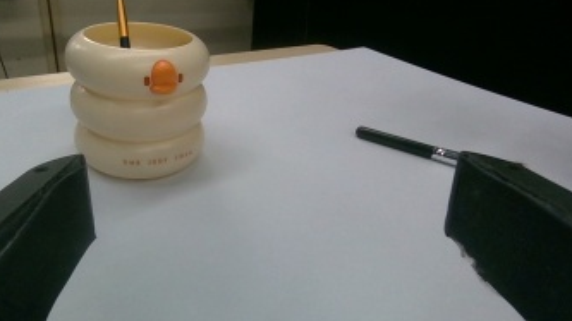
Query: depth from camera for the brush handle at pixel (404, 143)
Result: Roughly 36.2 centimetres.
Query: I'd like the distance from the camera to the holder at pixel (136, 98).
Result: 24.5 centimetres from the camera.
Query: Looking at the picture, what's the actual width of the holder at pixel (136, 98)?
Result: I'd estimate 9.7 centimetres.
